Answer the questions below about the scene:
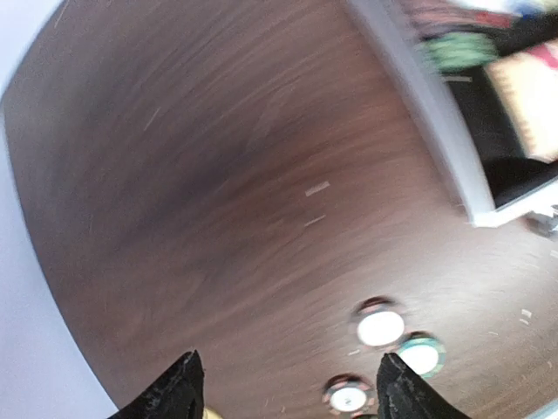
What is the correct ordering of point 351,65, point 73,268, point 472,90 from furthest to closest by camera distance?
point 73,268, point 351,65, point 472,90

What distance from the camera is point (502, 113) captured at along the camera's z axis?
143 millimetres

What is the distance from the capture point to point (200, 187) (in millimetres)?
218

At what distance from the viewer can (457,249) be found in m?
0.178

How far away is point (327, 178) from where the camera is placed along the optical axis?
0.195 metres

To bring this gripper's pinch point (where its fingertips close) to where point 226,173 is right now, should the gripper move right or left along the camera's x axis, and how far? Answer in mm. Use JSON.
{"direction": "left", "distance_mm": 46}

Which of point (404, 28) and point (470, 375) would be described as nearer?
point (404, 28)

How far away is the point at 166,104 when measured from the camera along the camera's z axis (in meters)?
0.218

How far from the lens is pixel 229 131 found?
0.207 meters

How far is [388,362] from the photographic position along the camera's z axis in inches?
3.33

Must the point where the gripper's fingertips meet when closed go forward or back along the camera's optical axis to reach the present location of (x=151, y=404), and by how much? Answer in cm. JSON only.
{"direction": "back", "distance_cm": 3.4}

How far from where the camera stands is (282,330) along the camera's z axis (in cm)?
21.6

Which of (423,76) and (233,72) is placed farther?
(233,72)

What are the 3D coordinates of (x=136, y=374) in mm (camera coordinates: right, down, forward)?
(-167, 173, 266)

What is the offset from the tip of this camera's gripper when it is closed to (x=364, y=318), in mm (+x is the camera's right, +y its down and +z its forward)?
(55, 19, 105)

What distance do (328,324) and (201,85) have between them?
0.206 m

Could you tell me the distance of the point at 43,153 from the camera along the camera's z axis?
0.269 m

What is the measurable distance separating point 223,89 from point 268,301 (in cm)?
16.4

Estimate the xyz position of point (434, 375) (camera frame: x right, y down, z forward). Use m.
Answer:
(0.118, 0.125, 0.191)

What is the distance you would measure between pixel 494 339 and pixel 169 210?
0.923 feet

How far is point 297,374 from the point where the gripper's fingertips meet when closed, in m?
0.146

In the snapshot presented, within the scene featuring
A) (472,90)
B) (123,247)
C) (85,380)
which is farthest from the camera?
(85,380)

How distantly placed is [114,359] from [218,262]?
0.201 m

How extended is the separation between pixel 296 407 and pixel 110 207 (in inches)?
9.84

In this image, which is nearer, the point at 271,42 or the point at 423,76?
the point at 423,76

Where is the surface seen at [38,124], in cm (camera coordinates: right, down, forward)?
(-31.5, -11.9, 26.8)

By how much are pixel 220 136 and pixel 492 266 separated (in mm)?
221
